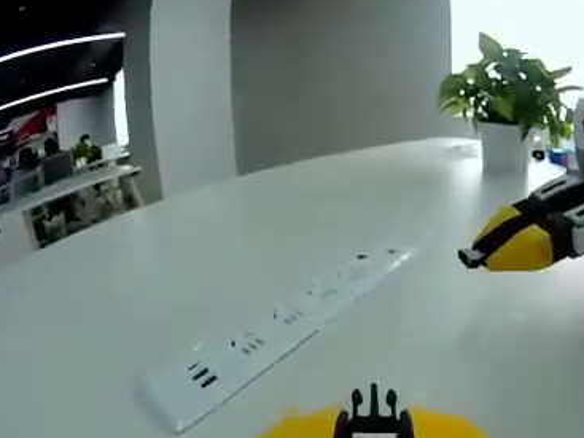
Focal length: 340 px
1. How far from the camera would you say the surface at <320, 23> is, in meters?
about 2.396 m
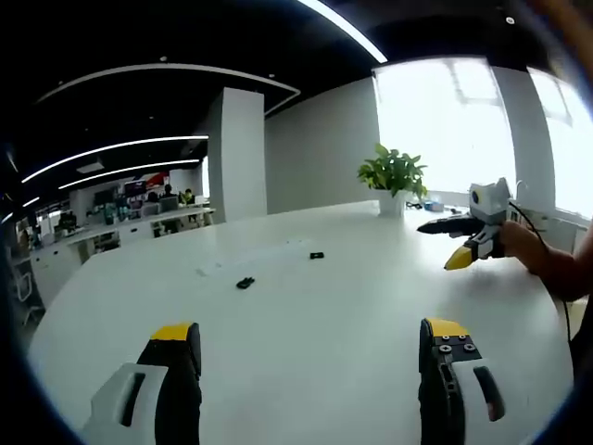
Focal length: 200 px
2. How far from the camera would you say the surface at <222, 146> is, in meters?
about 2.007 m
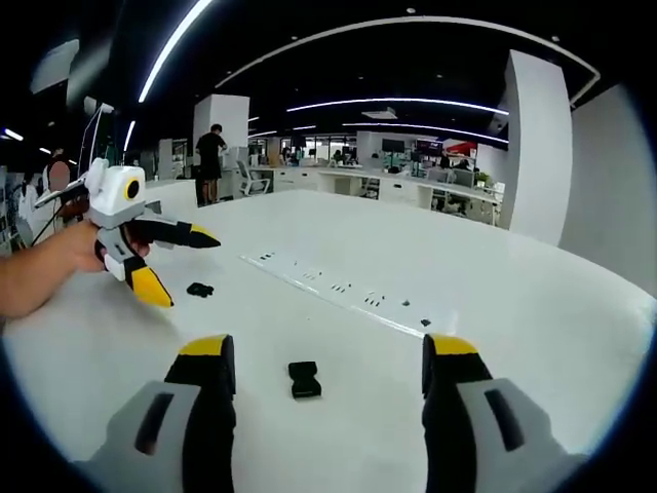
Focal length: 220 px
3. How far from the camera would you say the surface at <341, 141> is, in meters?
about 4.305 m
